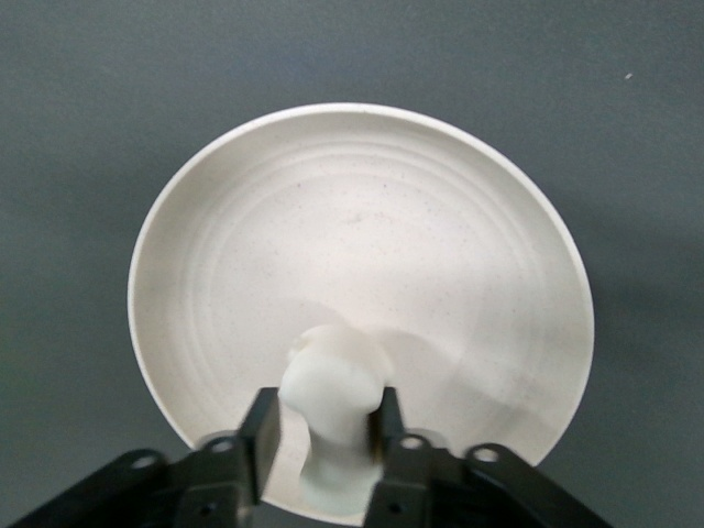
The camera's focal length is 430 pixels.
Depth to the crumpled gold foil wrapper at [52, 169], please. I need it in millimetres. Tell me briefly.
The camera can't see the crumpled gold foil wrapper from here.
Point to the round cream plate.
[363, 220]
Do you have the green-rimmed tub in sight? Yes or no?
No
